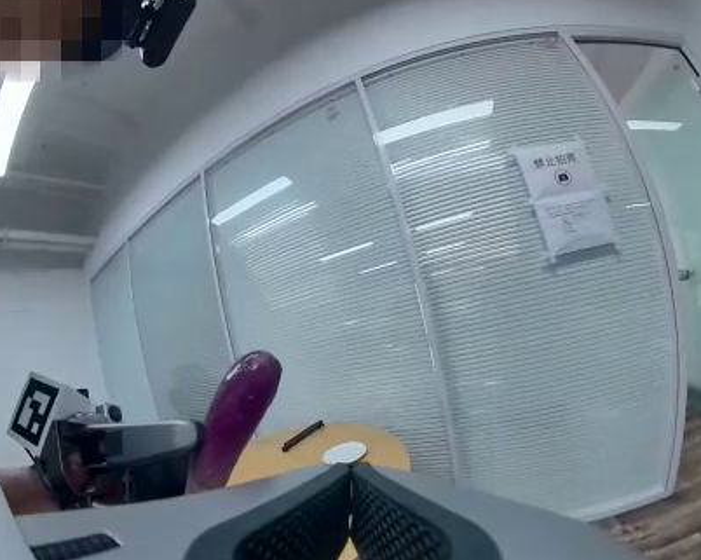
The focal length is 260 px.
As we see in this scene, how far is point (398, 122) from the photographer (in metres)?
1.19

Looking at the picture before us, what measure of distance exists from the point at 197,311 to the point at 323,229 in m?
0.98

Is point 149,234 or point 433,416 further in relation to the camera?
point 149,234

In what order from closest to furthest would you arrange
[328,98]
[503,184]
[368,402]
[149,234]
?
1. [503,184]
2. [368,402]
3. [328,98]
4. [149,234]

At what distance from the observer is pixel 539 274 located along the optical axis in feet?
3.01

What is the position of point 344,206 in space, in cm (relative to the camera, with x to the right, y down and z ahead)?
(-2.9, -34.6, 125.3)

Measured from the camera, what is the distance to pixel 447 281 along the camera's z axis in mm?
1051

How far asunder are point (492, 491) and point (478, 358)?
2.108 feet

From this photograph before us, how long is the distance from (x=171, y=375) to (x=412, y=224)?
1896mm

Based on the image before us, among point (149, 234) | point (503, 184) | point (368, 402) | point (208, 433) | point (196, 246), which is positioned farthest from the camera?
point (149, 234)

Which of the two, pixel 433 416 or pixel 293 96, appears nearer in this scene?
pixel 433 416

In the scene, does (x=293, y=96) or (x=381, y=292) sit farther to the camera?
(x=293, y=96)

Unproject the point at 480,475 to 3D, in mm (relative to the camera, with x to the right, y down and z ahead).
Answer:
(587, 845, 886)

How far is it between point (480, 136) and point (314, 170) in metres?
0.79

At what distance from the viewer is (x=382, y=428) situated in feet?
3.55

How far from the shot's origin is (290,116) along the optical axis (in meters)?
1.42

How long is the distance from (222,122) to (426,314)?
1780mm

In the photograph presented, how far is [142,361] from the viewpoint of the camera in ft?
5.94

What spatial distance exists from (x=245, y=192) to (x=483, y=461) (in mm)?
1859

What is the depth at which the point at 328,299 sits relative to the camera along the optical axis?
1.24m

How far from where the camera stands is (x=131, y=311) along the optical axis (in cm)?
190.1

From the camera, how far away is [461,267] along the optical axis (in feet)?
3.40

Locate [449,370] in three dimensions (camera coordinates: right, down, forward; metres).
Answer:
(0.414, 0.368, 1.008)
